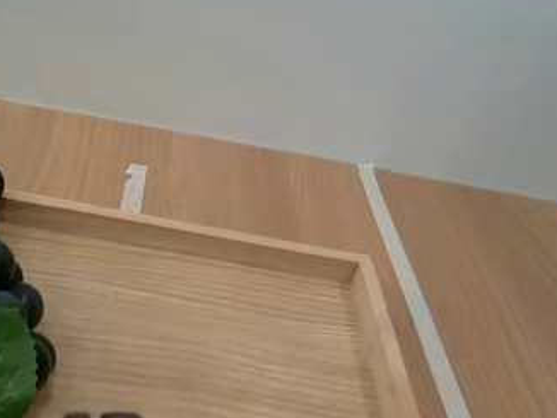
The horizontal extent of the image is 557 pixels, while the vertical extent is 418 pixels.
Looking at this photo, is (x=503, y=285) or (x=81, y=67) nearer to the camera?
(x=503, y=285)

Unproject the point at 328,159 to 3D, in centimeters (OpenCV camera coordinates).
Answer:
(3.5, -3.6, 50.6)

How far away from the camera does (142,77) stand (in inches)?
18.09

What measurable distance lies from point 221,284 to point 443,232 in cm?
18.5

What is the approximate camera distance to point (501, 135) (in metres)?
0.509

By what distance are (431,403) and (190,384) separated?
0.384ft

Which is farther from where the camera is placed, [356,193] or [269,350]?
[356,193]

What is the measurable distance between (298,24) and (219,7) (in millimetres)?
53

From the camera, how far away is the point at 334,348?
31.6cm

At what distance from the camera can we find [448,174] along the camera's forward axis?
523mm

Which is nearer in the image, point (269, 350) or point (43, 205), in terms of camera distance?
point (269, 350)

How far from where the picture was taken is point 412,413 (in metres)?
0.273

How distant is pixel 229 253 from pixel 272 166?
139mm

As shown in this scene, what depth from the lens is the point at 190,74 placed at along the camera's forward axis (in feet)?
1.513

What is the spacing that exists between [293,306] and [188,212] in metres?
0.099

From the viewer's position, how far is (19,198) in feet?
1.058

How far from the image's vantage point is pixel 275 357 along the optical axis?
0.985 ft

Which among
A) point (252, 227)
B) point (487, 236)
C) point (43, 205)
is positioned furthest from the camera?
point (487, 236)

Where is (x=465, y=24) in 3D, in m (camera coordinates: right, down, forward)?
(0.119, -0.119, 0.461)

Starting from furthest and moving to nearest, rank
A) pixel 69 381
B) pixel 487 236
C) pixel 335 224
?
pixel 487 236 → pixel 335 224 → pixel 69 381

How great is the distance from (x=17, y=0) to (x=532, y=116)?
1.189ft

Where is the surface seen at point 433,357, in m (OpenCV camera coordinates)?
(0.077, 0.076, 0.345)

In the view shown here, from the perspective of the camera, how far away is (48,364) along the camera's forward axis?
23.9 cm
